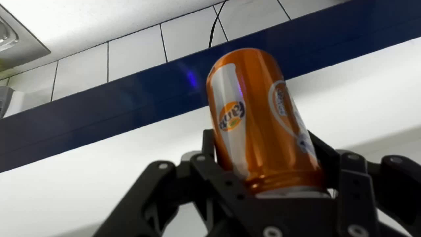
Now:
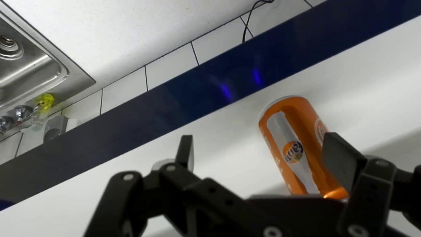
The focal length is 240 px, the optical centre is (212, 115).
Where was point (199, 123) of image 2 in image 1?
[139, 132]
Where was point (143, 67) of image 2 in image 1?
[106, 44]
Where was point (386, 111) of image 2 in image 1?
[321, 131]
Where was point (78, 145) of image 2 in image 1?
[9, 138]
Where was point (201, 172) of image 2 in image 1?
hidden
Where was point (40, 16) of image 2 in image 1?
out of view
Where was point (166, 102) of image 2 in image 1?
[109, 105]
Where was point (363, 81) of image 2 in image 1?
[301, 107]
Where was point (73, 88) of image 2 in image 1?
[23, 56]
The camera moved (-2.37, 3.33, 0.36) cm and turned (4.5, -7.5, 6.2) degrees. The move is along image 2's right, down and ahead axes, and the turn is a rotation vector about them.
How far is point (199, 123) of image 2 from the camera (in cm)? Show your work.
In image 1: (139, 132)
Lens distortion: small
Corrected for the turn = (139, 132) rotated by (-4.5, 7.5, -6.2) degrees = (175, 156)
Parallax in y = 156 - 123 = 33 px
Pixels from centre = 156 - 115 = 41 px
Depth = (focal length × move down - pixels from centre × move ahead) / parallax = (240 × 3.33 - 41 × 0.36) / 33 = (799.2 - 14.76) / 33 = 784.44 / 33 = 23.8 cm
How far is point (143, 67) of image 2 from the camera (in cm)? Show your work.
In image 1: (106, 44)
Lens distortion: small
Corrected for the turn = (106, 44) rotated by (-4.5, 7.5, -6.2) degrees = (138, 76)
Parallax in y = 76 - 67 = 9 px, too small to triangulate
Estimated depth ≈ 93.4 cm
